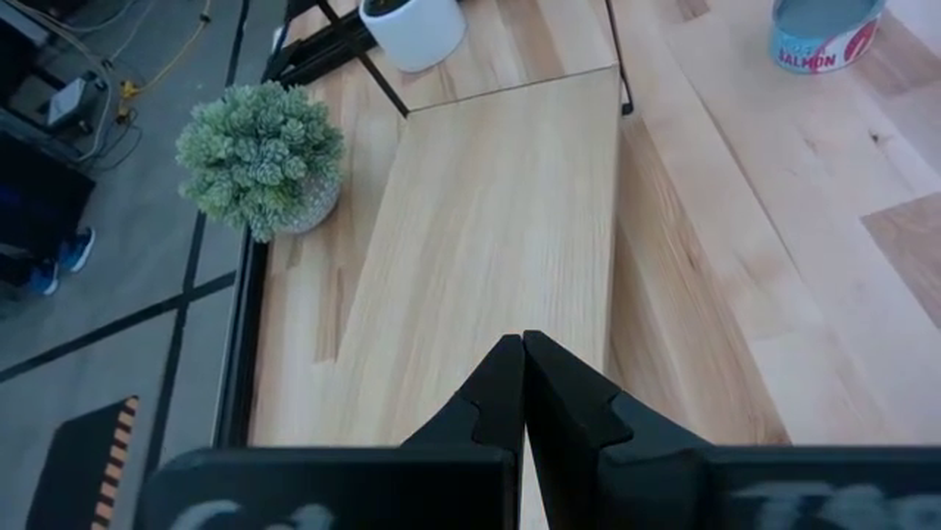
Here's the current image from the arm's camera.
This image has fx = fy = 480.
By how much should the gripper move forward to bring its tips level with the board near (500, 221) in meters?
0.237 metres
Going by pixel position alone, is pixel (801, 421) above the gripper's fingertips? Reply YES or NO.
NO
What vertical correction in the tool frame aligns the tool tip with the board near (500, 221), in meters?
down by 0.028 metres
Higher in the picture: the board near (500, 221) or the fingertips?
the board near (500, 221)
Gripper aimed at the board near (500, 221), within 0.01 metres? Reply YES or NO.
NO
